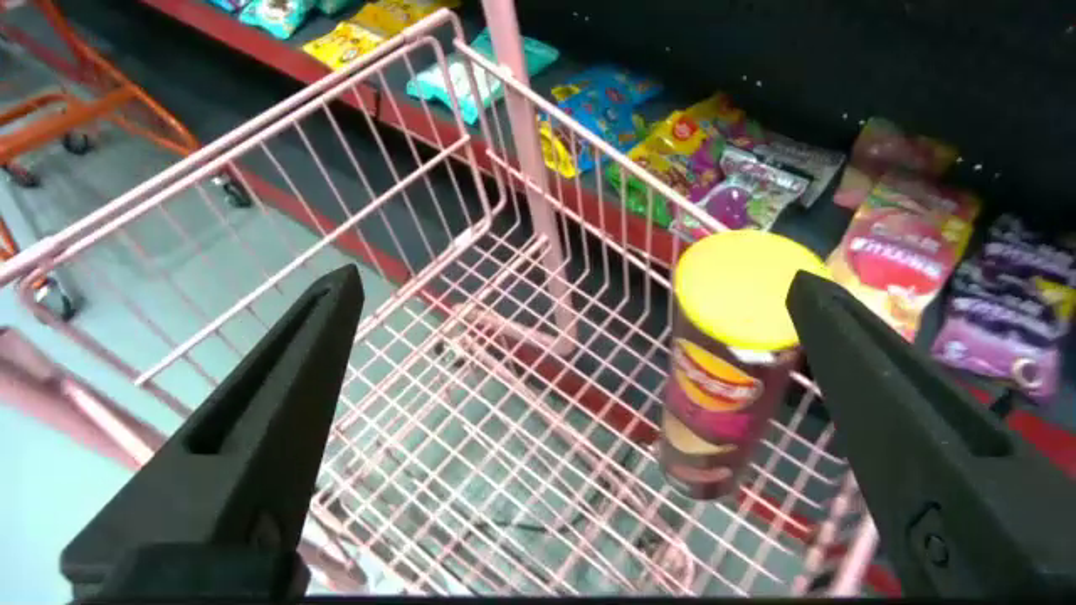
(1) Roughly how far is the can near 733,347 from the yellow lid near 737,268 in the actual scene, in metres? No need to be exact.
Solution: Roughly 0.04 metres
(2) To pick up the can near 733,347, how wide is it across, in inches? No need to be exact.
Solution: Roughly 2 inches
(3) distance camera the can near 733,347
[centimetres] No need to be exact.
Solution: Roughly 24 centimetres
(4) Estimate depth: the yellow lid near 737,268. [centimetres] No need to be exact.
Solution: Roughly 25 centimetres
